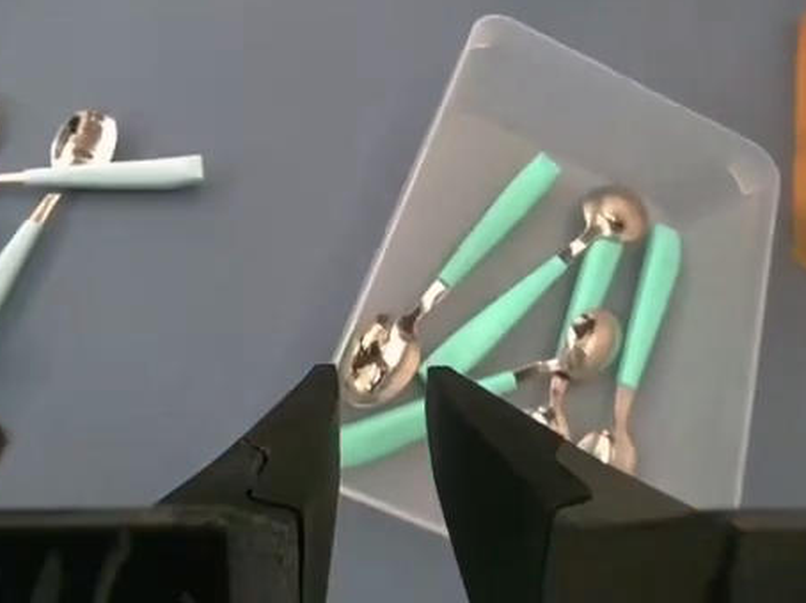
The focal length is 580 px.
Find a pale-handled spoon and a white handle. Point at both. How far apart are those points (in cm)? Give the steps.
Pale-handled spoon: at (382, 352), depth ≈ 28.4 cm
White handle: at (160, 174), depth ≈ 29.5 cm
Difference across the image ≈ 14.4 cm
Depth difference = 29.5 - 28.4 = 1.1 cm
Distance = √(difference across the image² + depth difference²) = √(14.4² + 1.1²) = 14.4 cm
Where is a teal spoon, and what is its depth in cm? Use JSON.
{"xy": [382, 433], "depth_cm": 27.1}
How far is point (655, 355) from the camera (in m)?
0.332
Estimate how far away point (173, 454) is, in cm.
26.7
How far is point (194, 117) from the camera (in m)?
0.322
